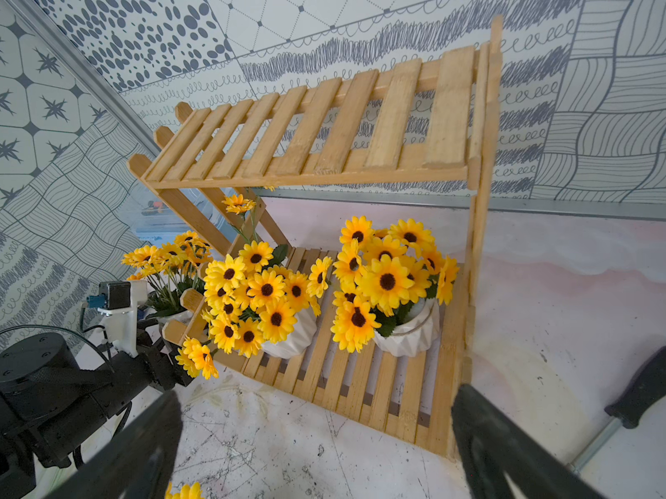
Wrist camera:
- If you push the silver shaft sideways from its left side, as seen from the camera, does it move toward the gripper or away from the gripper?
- away from the gripper
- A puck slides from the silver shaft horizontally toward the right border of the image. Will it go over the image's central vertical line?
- no
